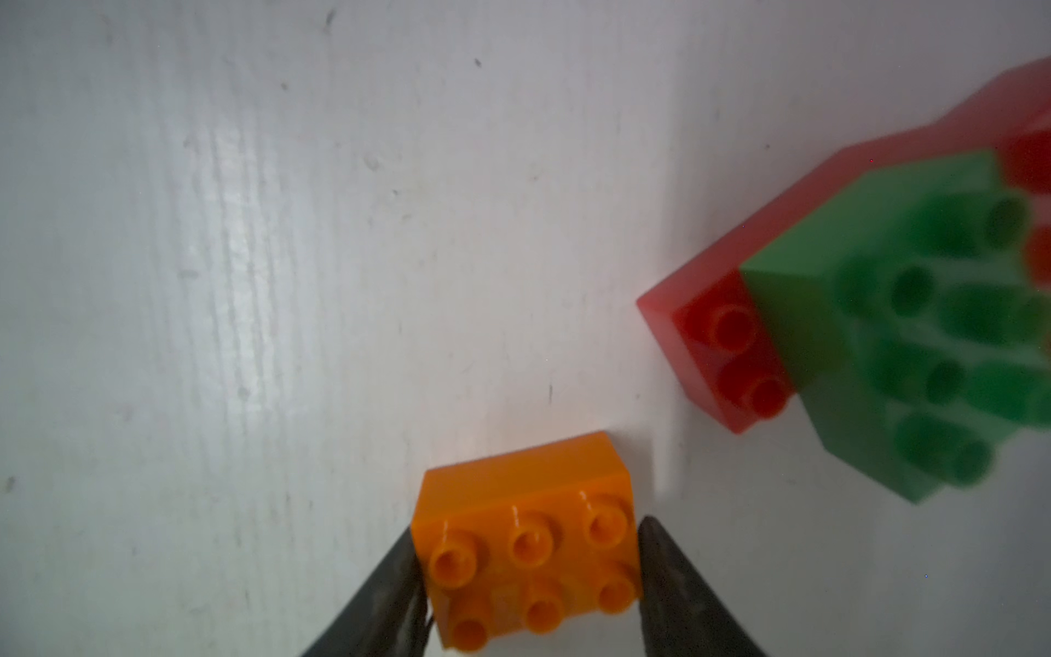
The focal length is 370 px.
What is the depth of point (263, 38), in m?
0.07
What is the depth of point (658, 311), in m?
0.08
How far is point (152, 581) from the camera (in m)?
0.09
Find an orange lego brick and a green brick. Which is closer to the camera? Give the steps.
Orange lego brick: pixel (523, 521), depth ≈ 7.6 cm
Green brick: pixel (906, 318), depth ≈ 5.6 cm
Comparison: 5.6 < 7.6
Answer: green brick
